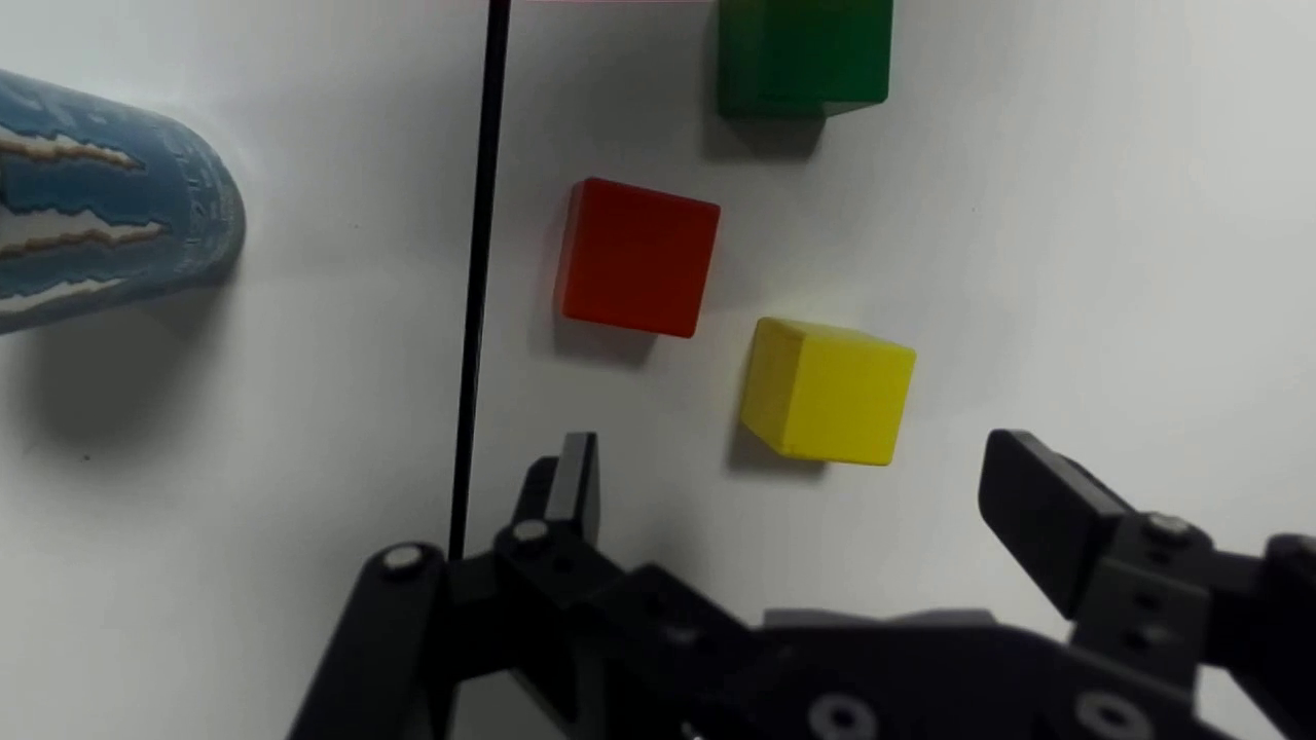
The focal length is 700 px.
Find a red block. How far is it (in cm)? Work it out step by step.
Location: (637, 243)
Edge pixels: (563, 244), (706, 272)
Span in pixels = √((706 - 563)² + (272 - 244)²) = 146 px
True span ≈ 5.2 cm
Depth = focal length · true span / span in pixels = 700 · 5.2 / 146 = 24.9 cm
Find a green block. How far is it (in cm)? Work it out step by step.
Location: (802, 47)
Edge pixels: (719, 59), (889, 59)
Span in pixels = 889 - 719 = 170 px
True span ≈ 6.4 cm
Depth = focal length · true span / span in pixels = 700 · 6.4 / 170 = 26.4 cm
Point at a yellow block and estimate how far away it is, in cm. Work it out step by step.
Location: (829, 373)
Edge pixels: (747, 379), (902, 408)
Span in pixels = √((902 - 747)² + (408 - 379)²) = 158 px
True span ≈ 6.6 cm
Depth = focal length · true span / span in pixels = 700 · 6.6 / 158 = 29.2 cm
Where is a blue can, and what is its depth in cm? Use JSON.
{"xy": [120, 204], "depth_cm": 18.2}
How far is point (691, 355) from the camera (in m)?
0.31
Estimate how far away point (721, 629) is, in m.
0.09
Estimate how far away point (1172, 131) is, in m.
0.33
